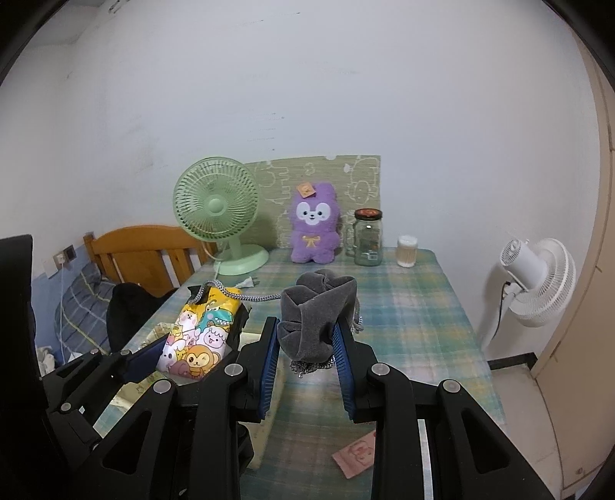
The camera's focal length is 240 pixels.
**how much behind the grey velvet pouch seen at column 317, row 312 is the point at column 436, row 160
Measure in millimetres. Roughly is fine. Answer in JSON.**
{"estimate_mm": 441}

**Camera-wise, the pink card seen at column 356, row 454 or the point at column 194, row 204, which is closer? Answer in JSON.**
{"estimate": "pink card seen at column 356, row 454"}

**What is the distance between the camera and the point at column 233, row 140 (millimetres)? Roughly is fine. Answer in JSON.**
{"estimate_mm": 625}

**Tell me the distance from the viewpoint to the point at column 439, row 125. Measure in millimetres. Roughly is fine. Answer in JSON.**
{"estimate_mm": 500}

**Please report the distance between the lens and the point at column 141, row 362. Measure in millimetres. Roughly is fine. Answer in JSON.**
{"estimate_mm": 113}

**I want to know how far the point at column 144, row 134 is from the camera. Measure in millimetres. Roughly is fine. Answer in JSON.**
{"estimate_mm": 636}

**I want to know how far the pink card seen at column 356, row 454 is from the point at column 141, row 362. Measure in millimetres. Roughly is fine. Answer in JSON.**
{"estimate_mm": 248}

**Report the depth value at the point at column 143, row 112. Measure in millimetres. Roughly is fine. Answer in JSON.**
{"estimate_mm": 593}

